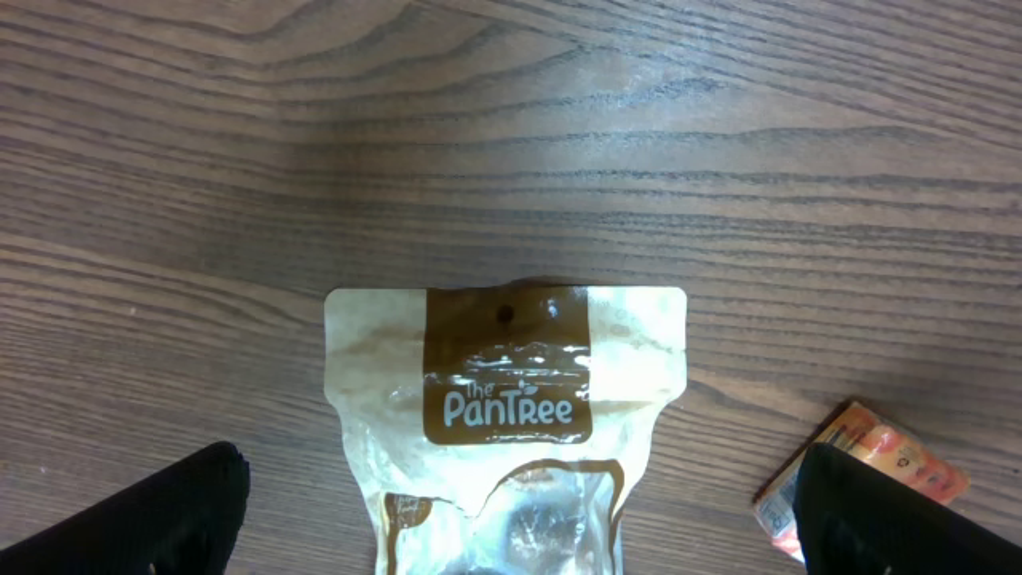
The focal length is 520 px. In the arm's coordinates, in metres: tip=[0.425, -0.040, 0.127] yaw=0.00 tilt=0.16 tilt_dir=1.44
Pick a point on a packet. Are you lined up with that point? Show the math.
Packet: at (859, 432)
Going straight down, the gripper lands at: (505, 276)
Error right in the image ≈ 0.161 m
Error up in the image ≈ -0.068 m
Image right, in the arm's axes = (cos(yaw), sin(yaw)) = (cos(0.00), sin(0.00)) = (1.000, 0.000)
Image up, in the arm's axes = (-sin(yaw), cos(yaw)) = (0.000, 1.000)
Move = error right · image right + error up · image up = 0.161 · (1.000, 0.000) + (-0.068) · (0.000, 1.000) = (0.161, -0.068) m
Goal = tip + move = (0.425, -0.040) + (0.161, -0.068) = (0.586, -0.108) m
Distance to move = √(0.161² + (-0.068)²) = 0.175 m
Lined up (within 0.02 m)? 0.175 ≥ 0.02, so no
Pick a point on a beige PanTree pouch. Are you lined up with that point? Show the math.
Beige PanTree pouch: at (502, 385)
Going straight down, the gripper lands at: (505, 276)
Error right in the image ≈ -0.001 m
Error up in the image ≈ -0.041 m
Image right, in the arm's axes = (cos(yaw), sin(yaw)) = (cos(0.00), sin(0.00)) = (1.000, 0.000)
Image up, in the arm's axes = (-sin(yaw), cos(yaw)) = (0.000, 1.000)
Move = error right · image right + error up · image up = -0.001 · (1.000, 0.000) + (-0.041) · (0.000, 1.000) = (-0.001, -0.041) m
Goal = tip + move = (0.425, -0.040) + (-0.001, -0.041) = (0.424, -0.081) m
Distance to move = √((-0.001)² + (-0.041)²) = 0.041 m
Lined up (within 0.02 m)? 0.041 ≥ 0.02, so no
